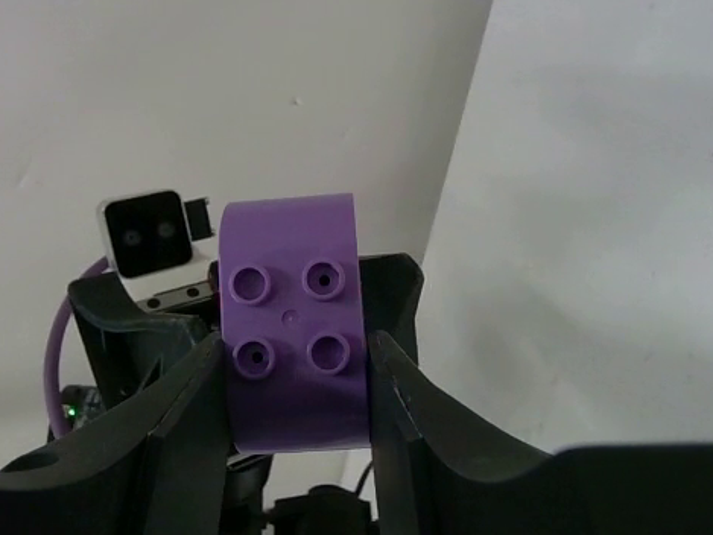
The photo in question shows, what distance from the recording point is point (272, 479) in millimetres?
839

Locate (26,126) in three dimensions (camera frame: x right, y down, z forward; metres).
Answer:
(-0.342, -0.146, 0.600)

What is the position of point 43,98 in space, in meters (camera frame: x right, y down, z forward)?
(-0.321, -0.174, 0.594)

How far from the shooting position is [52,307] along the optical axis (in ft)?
2.22

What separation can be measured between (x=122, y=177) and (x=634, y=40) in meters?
0.51

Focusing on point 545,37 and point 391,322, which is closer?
point 391,322

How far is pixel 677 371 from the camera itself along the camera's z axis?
309 millimetres

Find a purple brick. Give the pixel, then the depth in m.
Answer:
(292, 294), 0.130 m

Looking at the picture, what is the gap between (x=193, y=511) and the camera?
9.5cm

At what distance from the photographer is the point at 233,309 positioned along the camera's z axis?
12.9 centimetres

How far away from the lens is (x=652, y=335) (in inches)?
12.91

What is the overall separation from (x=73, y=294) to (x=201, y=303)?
2.28 inches

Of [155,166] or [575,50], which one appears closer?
[575,50]

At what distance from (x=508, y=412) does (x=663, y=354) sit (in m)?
0.16

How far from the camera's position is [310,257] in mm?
132

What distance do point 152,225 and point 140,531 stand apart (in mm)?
266

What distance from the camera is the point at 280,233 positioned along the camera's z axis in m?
0.13

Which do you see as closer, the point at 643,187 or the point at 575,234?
the point at 643,187
